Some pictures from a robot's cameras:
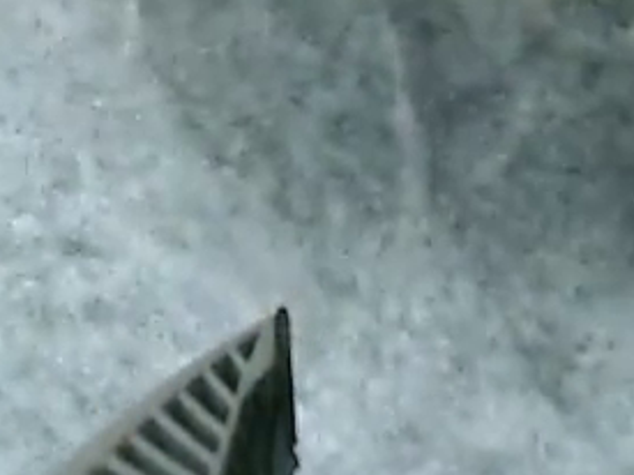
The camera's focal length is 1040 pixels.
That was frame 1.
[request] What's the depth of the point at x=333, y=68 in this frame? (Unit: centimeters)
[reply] 14.2
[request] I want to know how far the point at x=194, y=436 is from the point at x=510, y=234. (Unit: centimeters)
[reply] 5.7
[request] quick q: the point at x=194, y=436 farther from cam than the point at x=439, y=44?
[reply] no
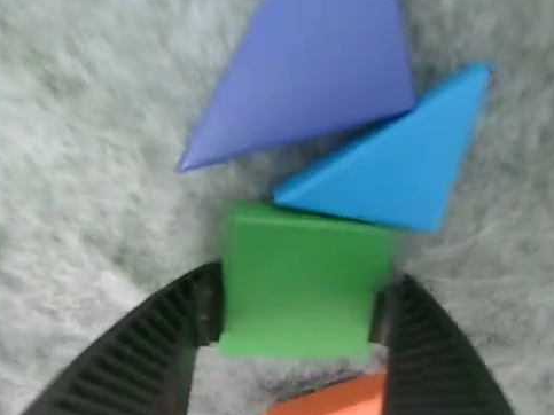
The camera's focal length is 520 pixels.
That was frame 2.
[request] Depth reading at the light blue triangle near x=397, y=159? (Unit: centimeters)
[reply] 10.3
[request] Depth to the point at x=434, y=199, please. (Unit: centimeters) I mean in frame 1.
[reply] 14.3
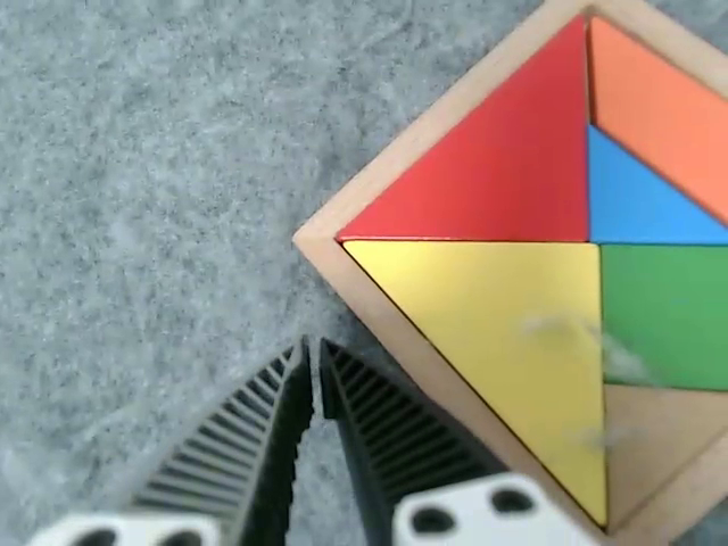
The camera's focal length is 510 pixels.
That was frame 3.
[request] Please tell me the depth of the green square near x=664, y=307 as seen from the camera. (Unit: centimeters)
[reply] 12.4
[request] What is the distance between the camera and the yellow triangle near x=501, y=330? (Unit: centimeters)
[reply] 13.2
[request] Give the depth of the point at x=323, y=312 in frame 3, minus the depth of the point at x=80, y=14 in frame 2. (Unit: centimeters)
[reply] 4.5
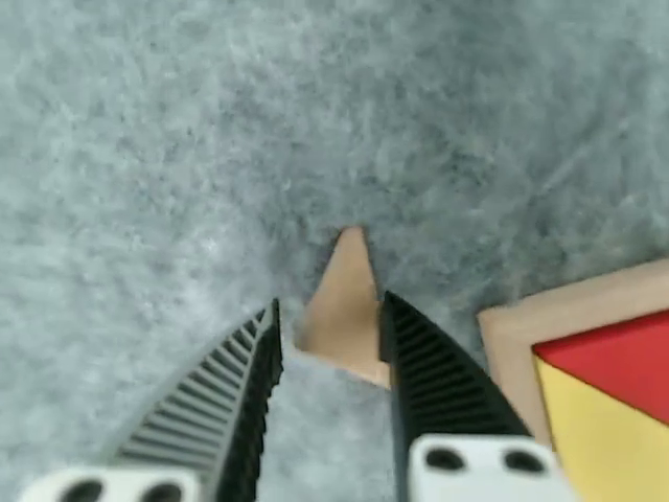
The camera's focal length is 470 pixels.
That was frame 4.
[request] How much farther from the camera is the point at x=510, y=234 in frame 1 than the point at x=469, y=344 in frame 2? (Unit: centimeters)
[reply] 4.3
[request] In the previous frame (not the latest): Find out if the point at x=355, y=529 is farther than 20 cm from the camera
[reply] no
